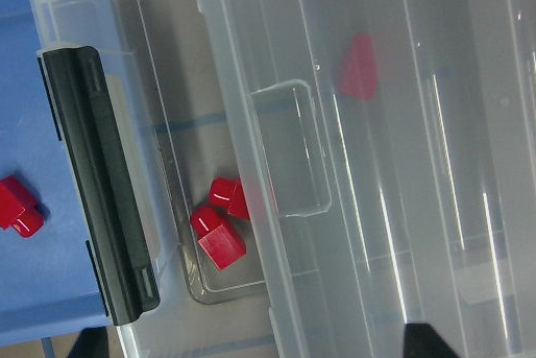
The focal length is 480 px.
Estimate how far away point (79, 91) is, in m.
0.285
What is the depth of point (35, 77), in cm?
45.7
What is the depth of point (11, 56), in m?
0.454
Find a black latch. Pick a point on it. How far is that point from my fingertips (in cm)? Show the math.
Where the fingertips would meet: pixel (252, 334), depth ≈ 16.0 cm
Black latch: pixel (103, 192), depth ≈ 29.1 cm
Ahead = object depth − fingertip depth = 29.1 − 16.0 = 13.1 cm
Right of the fingertips ≈ -8.0 cm
Down from the fingertips ≈ -3.8 cm
Distance = √(ahead² + right² + down²) = √(13.1² + (-8.0)² + (-3.8)²) = 15.8 cm
